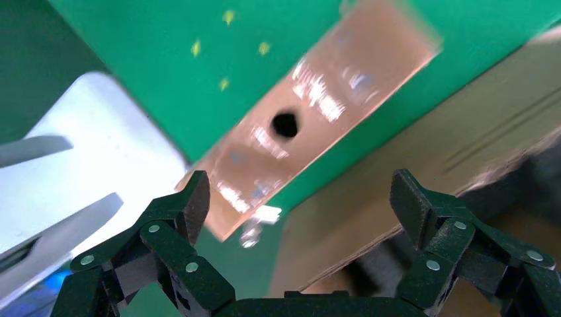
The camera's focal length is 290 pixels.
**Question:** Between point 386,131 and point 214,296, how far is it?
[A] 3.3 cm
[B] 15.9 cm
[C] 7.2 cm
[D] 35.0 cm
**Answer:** [D]

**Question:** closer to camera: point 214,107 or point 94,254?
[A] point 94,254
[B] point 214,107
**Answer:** [A]

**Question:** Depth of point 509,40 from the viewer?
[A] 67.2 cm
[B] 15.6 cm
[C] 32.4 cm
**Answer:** [C]

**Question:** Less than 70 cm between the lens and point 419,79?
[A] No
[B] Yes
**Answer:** [B]

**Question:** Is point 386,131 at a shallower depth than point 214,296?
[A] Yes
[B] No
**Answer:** [B]

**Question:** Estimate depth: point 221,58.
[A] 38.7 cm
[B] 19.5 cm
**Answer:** [A]

